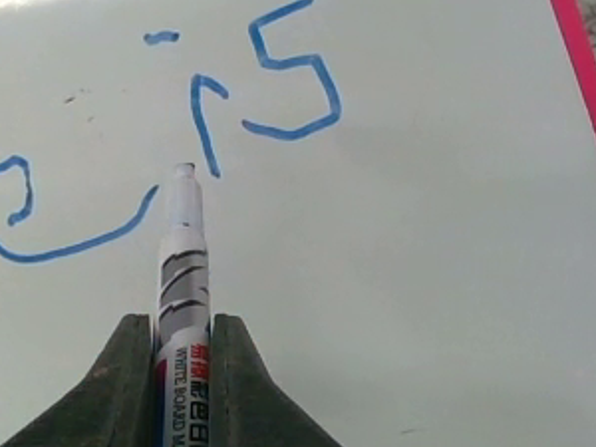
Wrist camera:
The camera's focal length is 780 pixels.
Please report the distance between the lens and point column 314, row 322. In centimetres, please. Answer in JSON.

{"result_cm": 26.3}

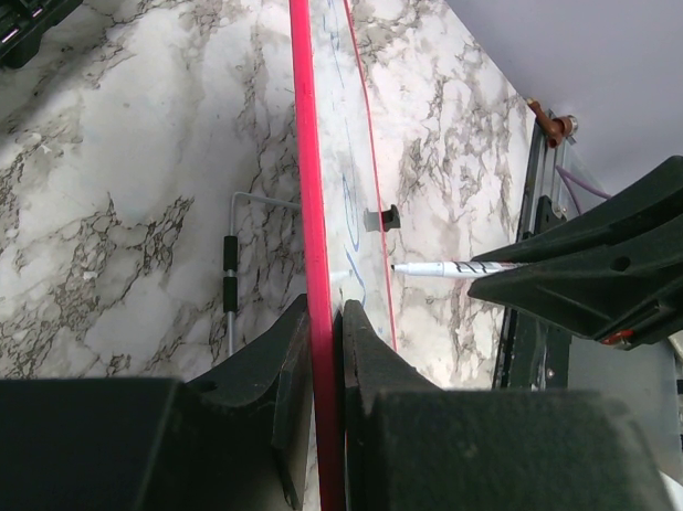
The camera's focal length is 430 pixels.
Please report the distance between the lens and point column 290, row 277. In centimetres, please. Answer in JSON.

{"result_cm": 36.2}

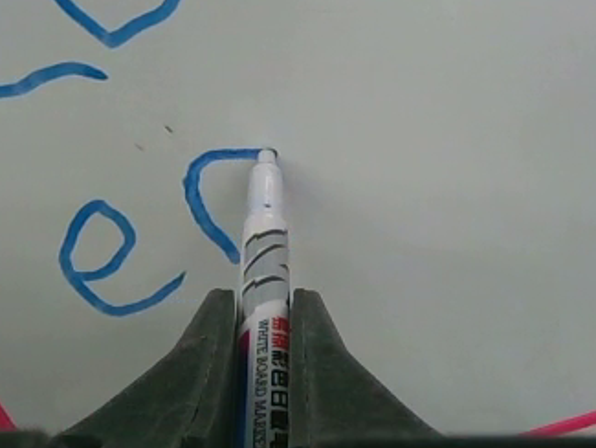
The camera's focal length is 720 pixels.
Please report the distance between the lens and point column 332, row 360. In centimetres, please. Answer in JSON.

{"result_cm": 10.7}

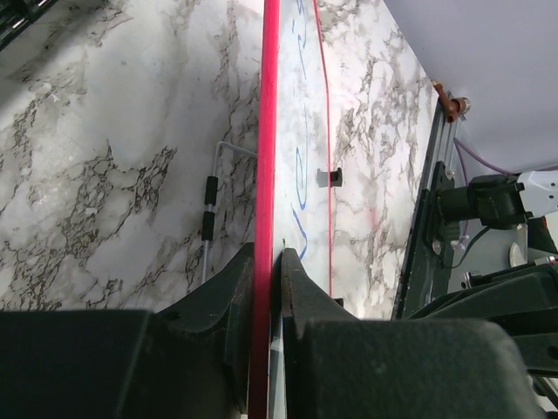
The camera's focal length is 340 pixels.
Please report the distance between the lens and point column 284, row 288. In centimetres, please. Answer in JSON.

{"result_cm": 9.8}

